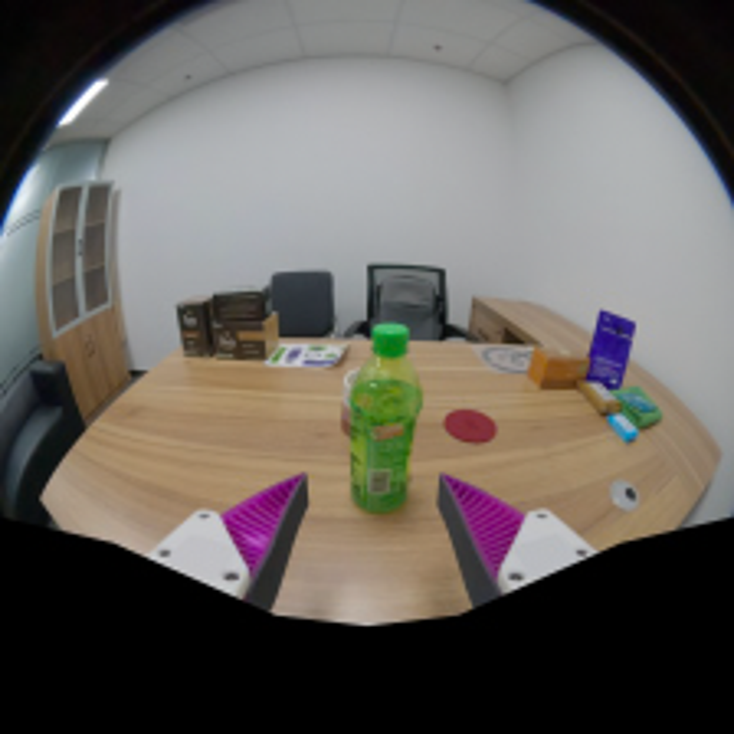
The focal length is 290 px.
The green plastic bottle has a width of 5.3 cm.
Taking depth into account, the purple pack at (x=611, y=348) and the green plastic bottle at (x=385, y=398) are 65.1 cm apart.
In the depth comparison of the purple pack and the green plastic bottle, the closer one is the green plastic bottle.
